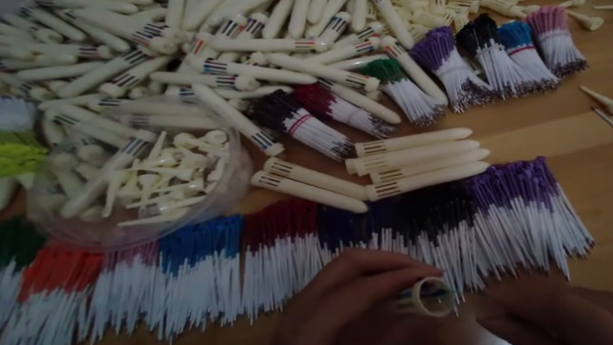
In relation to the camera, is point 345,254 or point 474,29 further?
point 474,29

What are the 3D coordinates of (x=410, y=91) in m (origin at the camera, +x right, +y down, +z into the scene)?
(0.103, -0.108, 0.294)

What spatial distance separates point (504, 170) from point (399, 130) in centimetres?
11.6

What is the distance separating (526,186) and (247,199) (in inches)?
10.43

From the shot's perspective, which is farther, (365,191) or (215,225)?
(215,225)

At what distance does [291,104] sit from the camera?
1.045 feet

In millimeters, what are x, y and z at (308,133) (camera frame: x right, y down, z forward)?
(2, -50, 312)

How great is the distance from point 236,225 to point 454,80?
0.924 ft

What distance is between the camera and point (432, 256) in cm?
26.4

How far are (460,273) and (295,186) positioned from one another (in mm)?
173

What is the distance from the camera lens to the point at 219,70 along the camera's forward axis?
0.328 meters

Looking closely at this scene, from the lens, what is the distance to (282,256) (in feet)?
1.015

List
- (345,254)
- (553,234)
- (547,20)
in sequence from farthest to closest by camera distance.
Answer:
(547,20)
(553,234)
(345,254)

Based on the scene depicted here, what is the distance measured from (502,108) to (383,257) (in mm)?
241

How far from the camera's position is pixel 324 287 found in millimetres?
192

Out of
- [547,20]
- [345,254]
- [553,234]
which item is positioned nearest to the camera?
[345,254]

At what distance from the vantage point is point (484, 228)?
25.9 centimetres

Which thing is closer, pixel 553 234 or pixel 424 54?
pixel 553 234

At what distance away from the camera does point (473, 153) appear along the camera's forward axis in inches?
10.54

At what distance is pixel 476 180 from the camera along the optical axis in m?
0.267

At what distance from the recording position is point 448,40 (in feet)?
0.917

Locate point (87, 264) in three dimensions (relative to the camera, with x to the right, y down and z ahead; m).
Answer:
(-0.191, 0.105, 0.369)

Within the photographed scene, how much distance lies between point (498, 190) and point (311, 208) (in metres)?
0.173
